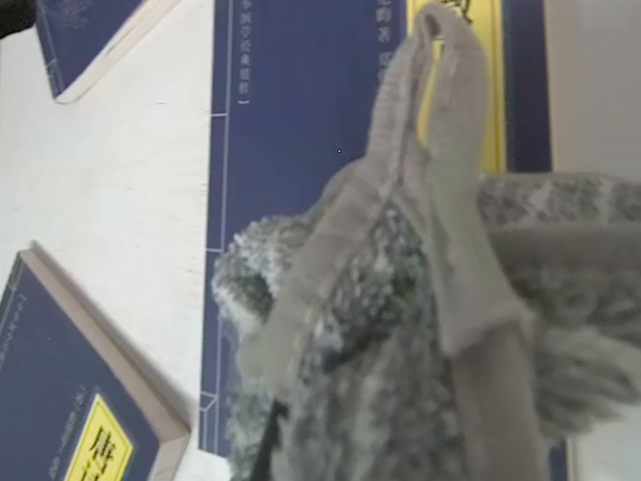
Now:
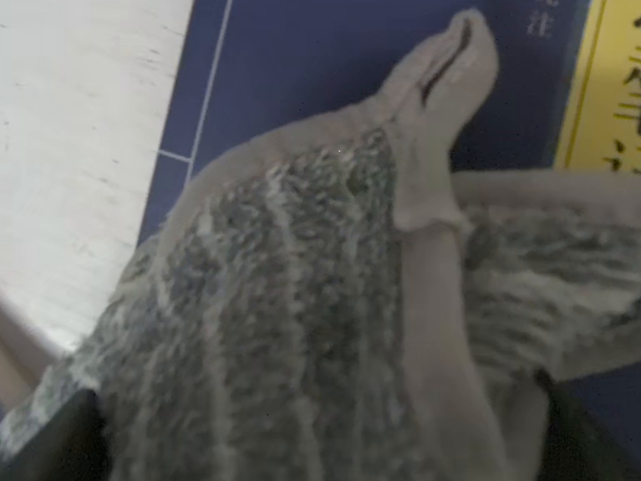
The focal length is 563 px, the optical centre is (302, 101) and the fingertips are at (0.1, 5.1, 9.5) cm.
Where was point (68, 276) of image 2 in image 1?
[179, 335]
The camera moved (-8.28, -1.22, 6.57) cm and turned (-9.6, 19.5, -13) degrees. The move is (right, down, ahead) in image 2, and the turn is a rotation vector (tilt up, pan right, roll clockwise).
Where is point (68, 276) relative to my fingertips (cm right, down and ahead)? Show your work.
Same point in image 1: (179, 335)
Lens distortion: small
Without the rotation = (179, 335) rotated by (9.6, -19.5, 13) degrees = (-80, 199)
Disparity in x = -80 - 68 = -148 px
Pixels from centre = -80 - 302 = -382 px
Depth = (focal length · move right - pixels from centre · move ahead) / disparity = (563 · (-8.28) - (-382) · 6.57) / (-148) = (-4661.64 - (-2509.74)) / (-148) = -2151.9 / (-148) = 14.5 cm
Right of the camera ≈ -6.1 cm
Down from the camera ≈ 4.2 cm
Offset = (right, down, depth) - fingertips = (-6.1, 4.2, 14.5) - (0.1, 5.1, 9.5) = (-6.2, -0.9, 5.0) cm
Between the fingers? no
